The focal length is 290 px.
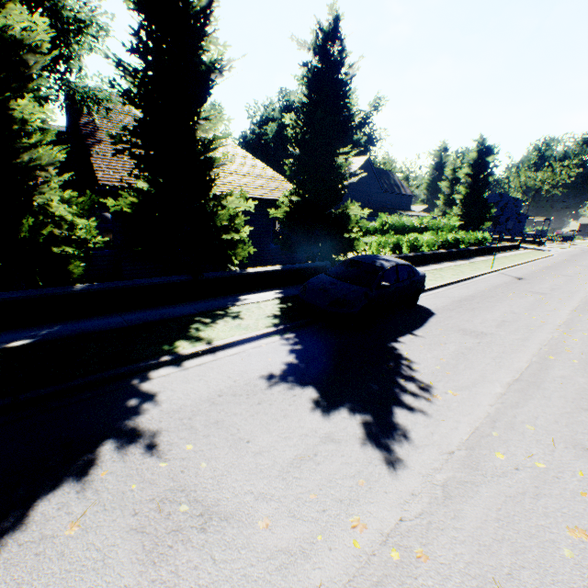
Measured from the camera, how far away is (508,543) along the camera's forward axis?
2.78 meters

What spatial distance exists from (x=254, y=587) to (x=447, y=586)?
1586 millimetres

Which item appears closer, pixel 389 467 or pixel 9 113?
pixel 389 467

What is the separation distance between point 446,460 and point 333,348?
3.23 metres

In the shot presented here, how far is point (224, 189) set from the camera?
529 inches

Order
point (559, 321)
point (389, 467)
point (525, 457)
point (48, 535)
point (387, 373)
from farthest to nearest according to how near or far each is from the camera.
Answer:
point (559, 321) > point (387, 373) > point (525, 457) > point (389, 467) > point (48, 535)

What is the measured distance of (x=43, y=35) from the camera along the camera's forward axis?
6.70 m

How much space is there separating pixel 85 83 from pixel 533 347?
1657 cm

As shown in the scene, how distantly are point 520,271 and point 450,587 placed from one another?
71.2 ft

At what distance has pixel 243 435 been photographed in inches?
155

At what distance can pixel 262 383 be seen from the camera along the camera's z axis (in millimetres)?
5141

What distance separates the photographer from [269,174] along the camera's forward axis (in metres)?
16.4

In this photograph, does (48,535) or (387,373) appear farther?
(387,373)

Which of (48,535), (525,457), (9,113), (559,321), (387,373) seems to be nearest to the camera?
(48,535)

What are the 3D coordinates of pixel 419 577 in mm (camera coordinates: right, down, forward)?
(1058, 2391, 2480)

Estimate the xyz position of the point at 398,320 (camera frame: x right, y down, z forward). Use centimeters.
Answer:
(309, 78, 871)

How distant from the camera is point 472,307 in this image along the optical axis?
10.4 m

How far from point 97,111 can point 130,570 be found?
15.0 meters

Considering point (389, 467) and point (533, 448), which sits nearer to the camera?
point (389, 467)

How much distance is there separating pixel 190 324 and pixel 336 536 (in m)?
5.57

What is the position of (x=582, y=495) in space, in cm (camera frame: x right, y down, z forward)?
(325, 227, 331)

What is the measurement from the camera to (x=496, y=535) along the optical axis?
2.85 m

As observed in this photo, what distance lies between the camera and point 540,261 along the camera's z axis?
25.1 meters
